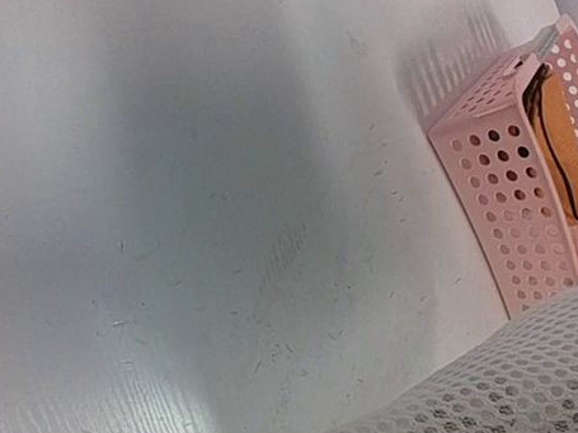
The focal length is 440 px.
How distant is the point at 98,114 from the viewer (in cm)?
18.3

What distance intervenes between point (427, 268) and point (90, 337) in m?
0.214

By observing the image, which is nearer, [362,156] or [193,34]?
[193,34]

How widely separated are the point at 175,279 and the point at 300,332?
74 mm

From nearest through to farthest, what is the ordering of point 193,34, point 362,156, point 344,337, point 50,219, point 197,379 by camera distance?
point 50,219
point 197,379
point 193,34
point 344,337
point 362,156

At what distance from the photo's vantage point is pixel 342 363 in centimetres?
23.8

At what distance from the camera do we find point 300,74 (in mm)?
246

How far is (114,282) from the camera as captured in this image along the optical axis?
17.9cm

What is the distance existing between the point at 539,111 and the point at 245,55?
231 millimetres

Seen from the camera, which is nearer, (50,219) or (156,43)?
(50,219)

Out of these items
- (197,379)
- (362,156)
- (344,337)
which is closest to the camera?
(197,379)

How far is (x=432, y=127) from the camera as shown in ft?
0.964

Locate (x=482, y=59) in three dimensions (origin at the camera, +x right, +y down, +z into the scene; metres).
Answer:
(0.181, -0.147, 0.362)

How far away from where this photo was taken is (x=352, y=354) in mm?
243

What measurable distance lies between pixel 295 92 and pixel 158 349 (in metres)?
0.157

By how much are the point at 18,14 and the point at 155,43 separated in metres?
0.072

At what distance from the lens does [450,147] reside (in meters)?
0.285

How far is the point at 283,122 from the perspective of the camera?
0.235 meters

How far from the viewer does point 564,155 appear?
329 millimetres

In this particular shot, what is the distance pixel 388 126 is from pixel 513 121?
83mm

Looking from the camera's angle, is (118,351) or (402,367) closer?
(118,351)

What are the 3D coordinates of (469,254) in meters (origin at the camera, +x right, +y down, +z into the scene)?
(0.138, 0.027, 0.312)

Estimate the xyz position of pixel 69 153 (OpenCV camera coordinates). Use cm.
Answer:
(-9.7, -2.9, 17.4)
